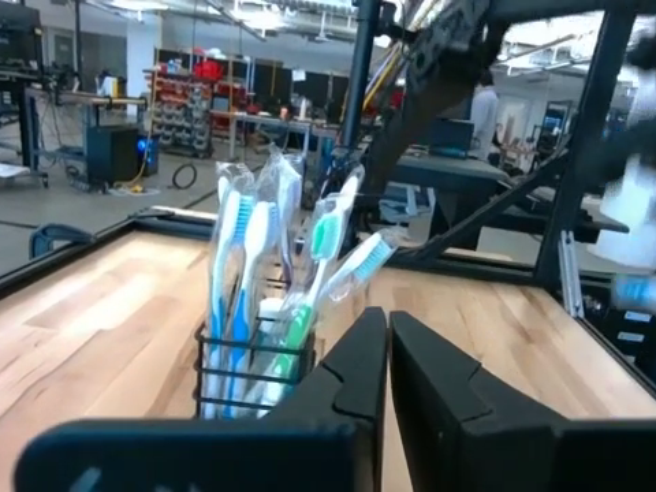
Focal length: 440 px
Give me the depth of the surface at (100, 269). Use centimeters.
~57.6 cm.
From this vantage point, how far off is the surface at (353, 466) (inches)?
~1.4 in.
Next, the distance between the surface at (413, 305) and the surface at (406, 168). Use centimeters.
~56.8 cm.
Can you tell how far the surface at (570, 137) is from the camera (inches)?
~26.5 in.
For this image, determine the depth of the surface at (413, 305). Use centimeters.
~60.1 cm.
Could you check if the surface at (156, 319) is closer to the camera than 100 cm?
Yes.
